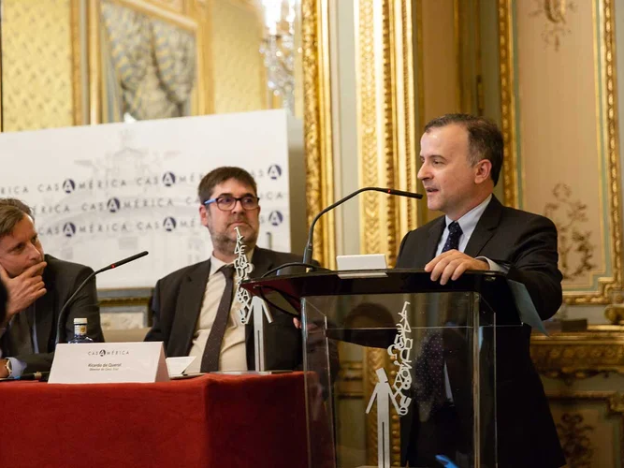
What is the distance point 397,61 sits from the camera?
4044 millimetres

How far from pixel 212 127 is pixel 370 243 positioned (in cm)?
107

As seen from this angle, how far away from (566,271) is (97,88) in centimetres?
342

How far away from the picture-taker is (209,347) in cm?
335

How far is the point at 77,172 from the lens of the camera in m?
4.84

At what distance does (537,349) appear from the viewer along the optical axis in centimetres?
438

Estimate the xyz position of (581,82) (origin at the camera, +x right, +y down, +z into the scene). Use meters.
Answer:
(1.31, -0.73, 4.47)

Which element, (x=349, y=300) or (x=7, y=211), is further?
(x=7, y=211)

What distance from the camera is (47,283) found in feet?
11.2

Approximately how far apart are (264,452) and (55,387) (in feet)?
1.81

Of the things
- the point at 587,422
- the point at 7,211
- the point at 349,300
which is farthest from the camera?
the point at 587,422

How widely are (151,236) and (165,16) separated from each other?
240cm

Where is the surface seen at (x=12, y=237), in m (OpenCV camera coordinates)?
(-1.07, 0.01, 3.29)

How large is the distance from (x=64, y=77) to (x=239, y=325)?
3.42 metres

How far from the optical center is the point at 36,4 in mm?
5973

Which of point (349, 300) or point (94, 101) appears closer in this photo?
point (349, 300)

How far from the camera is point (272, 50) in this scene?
18.6 feet

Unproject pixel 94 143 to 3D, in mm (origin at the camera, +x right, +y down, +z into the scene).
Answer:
(-1137, -471, 4815)

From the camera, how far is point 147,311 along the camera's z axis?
16.5ft

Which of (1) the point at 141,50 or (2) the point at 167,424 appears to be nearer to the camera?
(2) the point at 167,424

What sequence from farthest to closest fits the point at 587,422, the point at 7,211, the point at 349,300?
the point at 587,422
the point at 7,211
the point at 349,300

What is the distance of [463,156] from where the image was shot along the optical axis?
2.73 meters

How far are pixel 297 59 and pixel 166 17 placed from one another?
2283 millimetres
